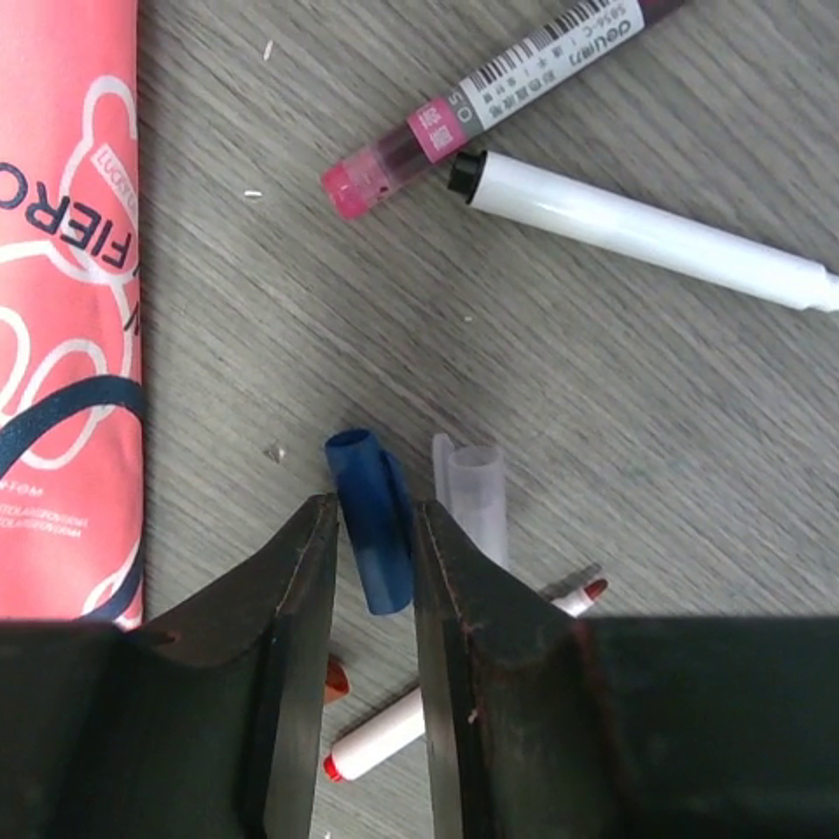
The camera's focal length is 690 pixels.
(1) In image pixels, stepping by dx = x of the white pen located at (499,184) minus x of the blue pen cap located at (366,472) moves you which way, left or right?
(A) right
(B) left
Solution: A
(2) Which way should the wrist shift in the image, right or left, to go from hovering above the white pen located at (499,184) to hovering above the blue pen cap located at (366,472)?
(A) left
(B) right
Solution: A
